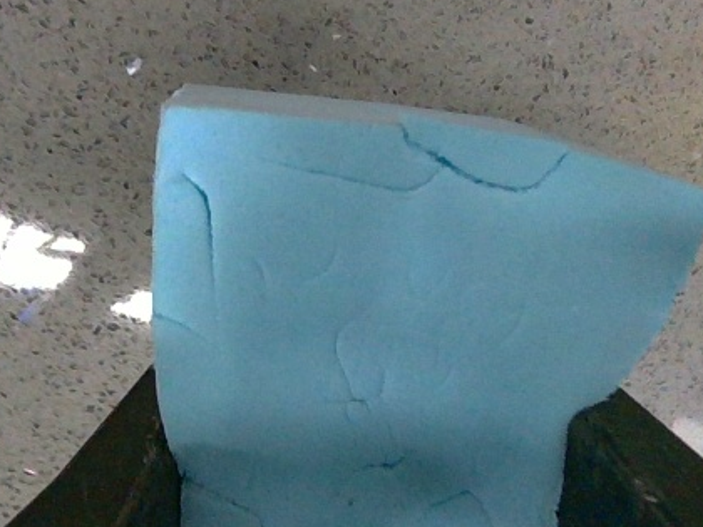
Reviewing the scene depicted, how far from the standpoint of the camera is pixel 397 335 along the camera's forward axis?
7.4cm

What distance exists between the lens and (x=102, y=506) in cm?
6.3

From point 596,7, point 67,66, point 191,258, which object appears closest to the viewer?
point 191,258

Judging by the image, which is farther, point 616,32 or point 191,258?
point 616,32

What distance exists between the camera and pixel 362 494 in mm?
80

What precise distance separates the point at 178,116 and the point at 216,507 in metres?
0.045

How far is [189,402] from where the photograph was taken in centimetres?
7.4

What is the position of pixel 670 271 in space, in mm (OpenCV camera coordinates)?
(36, 1, 78)

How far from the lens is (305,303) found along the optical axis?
7.1 centimetres

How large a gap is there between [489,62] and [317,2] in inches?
2.60

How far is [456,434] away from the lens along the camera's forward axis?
3.14 inches

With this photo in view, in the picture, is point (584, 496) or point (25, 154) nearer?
point (584, 496)

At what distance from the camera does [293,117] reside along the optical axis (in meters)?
0.066

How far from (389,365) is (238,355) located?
0.054ft

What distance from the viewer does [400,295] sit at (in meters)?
0.073

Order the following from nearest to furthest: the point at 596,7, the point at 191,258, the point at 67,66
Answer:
1. the point at 191,258
2. the point at 67,66
3. the point at 596,7

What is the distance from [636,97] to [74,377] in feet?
0.748

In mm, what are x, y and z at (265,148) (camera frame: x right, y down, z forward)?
(-9, -12, 66)

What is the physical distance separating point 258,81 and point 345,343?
0.530 ft

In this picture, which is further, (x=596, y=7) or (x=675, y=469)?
(x=596, y=7)

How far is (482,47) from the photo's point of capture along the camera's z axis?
0.777 ft

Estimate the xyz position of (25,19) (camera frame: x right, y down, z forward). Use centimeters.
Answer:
(-9.9, -7.4, 19.1)
